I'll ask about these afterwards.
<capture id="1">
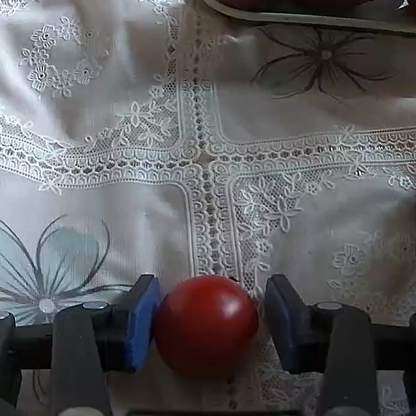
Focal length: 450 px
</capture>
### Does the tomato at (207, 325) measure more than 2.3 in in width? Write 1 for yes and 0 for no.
0

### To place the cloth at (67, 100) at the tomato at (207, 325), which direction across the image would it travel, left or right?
right

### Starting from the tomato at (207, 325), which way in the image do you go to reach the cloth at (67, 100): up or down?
up

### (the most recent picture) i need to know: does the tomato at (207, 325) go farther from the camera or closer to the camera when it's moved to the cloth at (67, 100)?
farther

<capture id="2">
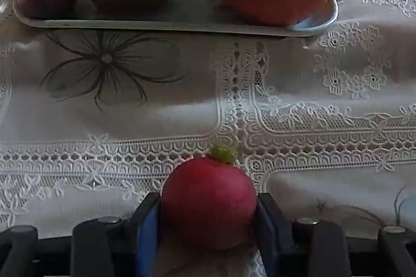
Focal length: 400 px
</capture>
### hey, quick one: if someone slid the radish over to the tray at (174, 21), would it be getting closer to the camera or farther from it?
farther

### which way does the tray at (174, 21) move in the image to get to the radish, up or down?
down

